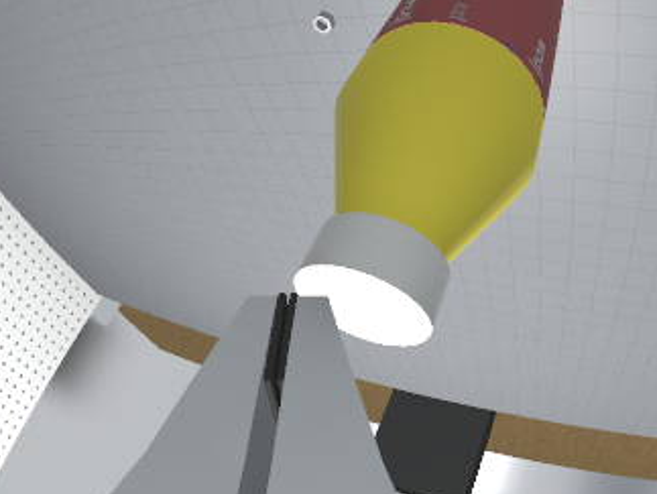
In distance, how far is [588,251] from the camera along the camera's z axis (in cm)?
29.8

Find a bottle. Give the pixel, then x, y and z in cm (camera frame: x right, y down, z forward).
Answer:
(438, 127), at (2.3, -2.5, 10.3)

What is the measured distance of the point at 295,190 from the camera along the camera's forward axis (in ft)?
1.24

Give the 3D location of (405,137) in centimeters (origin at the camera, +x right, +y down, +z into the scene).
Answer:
(1.6, -2.3, 10.4)

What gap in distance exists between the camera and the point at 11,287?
0.78 metres

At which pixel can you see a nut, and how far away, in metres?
(320,25), 0.244 metres

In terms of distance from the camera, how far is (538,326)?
393 millimetres

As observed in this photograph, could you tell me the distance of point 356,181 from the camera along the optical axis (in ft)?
0.35

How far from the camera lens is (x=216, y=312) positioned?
69.2cm

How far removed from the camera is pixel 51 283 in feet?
2.81

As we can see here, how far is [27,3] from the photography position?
1.065ft
